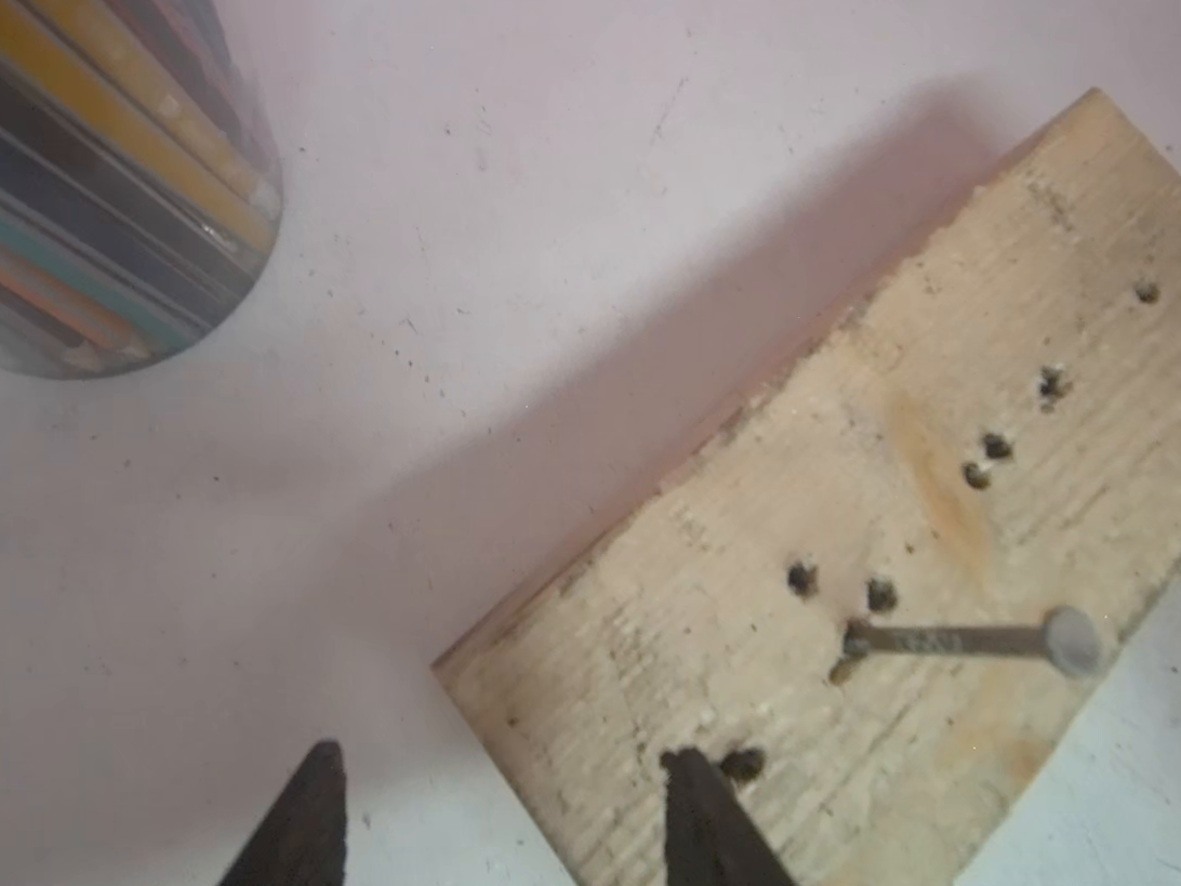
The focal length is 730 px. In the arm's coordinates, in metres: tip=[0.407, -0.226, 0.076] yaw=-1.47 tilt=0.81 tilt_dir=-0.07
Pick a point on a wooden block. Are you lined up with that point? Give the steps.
Wooden block: pixel (1082, 277)
Going straight down, the gripper lands at: (473, 761)
Error right in the picture ~ 0.136 m
Error up in the picture ~ 0.088 m
Picture right, in the arm's axes = (cos(yaw), sin(yaw)) = (cos(-1.47), sin(-1.47)) = (0.101, -0.995)
Picture up, in the arm's axes = (-sin(yaw), cos(yaw)) = (0.995, 0.101)
Move = error right * picture right + error up * picture up = 0.136 * (0.101, -0.995) + 0.088 * (0.995, 0.101) = (0.101, -0.126) m
Target = tip + move = (0.407, -0.226) + (0.101, -0.126) = (0.508, -0.352) m
Length of the move = sqrt(0.101**2 + (-0.126)**2) = 0.161 m
Lined up (within 0.02 m)? 0.161 >= 0.02, so no
